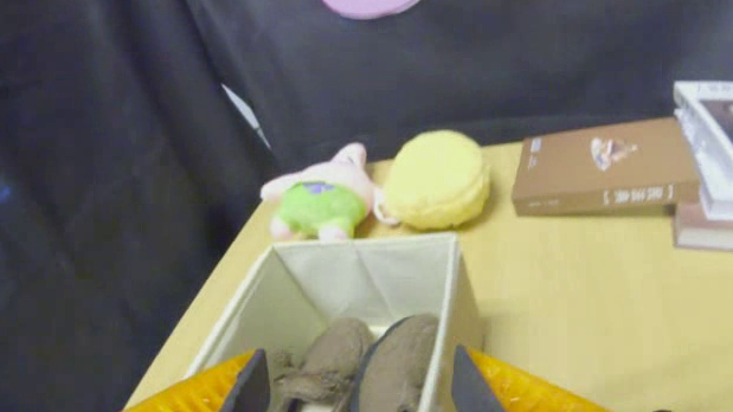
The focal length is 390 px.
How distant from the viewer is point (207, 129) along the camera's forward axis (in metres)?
0.91

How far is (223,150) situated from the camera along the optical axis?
948 mm

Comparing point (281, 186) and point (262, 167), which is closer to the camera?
point (281, 186)

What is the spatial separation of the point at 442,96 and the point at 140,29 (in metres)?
0.76

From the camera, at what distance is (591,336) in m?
0.35

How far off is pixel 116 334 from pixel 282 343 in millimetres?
448

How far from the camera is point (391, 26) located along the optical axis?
0.80m

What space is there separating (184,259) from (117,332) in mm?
251

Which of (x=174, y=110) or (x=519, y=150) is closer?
(x=519, y=150)

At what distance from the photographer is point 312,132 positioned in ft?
3.56

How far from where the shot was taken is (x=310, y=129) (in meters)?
1.08

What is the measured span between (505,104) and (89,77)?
913mm

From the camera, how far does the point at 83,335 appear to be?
523 mm

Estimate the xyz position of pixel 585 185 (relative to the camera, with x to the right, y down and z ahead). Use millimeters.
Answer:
(302, -33, 476)

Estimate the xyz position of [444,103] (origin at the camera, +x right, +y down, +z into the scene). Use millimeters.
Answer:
(187, -282, 891)

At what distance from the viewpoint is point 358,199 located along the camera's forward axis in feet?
2.07

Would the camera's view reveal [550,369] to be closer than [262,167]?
Yes

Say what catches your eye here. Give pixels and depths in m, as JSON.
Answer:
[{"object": "beige fabric storage box", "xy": [448, 324], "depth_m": 0.253}, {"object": "table", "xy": [668, 324], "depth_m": 0.316}, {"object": "brown book", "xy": [602, 167], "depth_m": 0.486}, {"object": "round yellow cushion", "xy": [437, 179], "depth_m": 0.539}]
